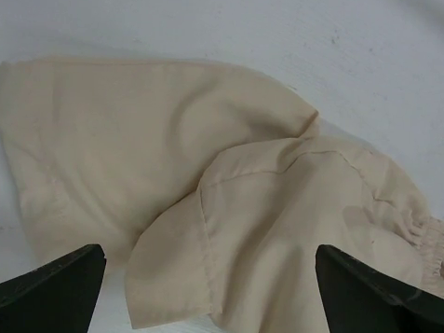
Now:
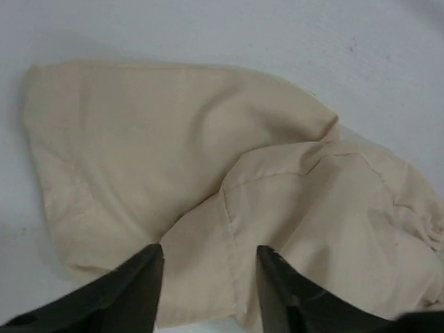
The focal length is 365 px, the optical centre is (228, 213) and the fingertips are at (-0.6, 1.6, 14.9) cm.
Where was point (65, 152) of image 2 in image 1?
[39, 151]
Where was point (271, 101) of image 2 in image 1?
[250, 96]
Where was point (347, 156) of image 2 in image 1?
[324, 154]
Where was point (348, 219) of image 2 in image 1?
[323, 218]
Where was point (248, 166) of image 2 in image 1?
[225, 164]
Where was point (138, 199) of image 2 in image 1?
[115, 197]
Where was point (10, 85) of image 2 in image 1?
out of view
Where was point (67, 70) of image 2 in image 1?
[39, 67]
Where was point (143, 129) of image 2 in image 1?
[119, 127]
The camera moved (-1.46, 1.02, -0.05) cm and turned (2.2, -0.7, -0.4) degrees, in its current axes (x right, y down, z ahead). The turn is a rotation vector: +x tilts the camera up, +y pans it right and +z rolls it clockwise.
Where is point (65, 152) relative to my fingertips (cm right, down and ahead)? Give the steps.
Same point in image 1: (39, 151)
Lens distortion: small
Without the rotation = (39, 151) rotated by (-2.2, 0.7, 0.4) degrees = (46, 164)
Disparity in x = 46 - 65 = -19 px
Pixels from centre = 46 - 228 = -182 px
Depth = (focal length * move right - pixels from centre * move ahead) / disparity = (365 * (-1.46) - (-182) * (-0.05)) / (-19) = (-532.9 - 9.1) / (-19) = -542 / (-19) = 28.5 cm
Right of the camera = (x - centre x) * depth / focal length = (65 - 228) * 28.5 / 365 = -12.7 cm
Down from the camera = (y - centre y) * depth / focal length = (152 - 213) * 28.5 / 365 = -4.8 cm
From the fingertips = (right, down, depth) - fingertips = (-12.7, -4.8, 28.5) - (-0.6, 1.6, 14.9) = (-12.1, -6.4, 13.6) cm
Between the fingers? no
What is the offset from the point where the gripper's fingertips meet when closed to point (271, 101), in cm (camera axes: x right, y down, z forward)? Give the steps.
Same point in image 1: (250, 96)
Lens distortion: small
Without the rotation = (250, 96) rotated by (-2.2, 0.7, 0.4) degrees = (255, 111)
Disparity in x = 255 - 271 = -16 px
Pixels from centre = 255 - 228 = 27 px
Depth = (focal length * move right - pixels from centre * move ahead) / disparity = (365 * (-1.46) - 27 * (-0.05)) / (-16) = (-532.9 - (-1.35)) / (-16) = -531.55 / (-16) = 33.2 cm
Right of the camera = (x - centre x) * depth / focal length = (271 - 228) * 33.2 / 365 = 3.9 cm
Down from the camera = (y - centre y) * depth / focal length = (101 - 213) * 33.2 / 365 = -10.2 cm
From the fingertips = (right, down, depth) - fingertips = (3.9, -10.2, 33.2) - (-0.6, 1.6, 14.9) = (4.5, -11.8, 18.3) cm
Between the fingers? no
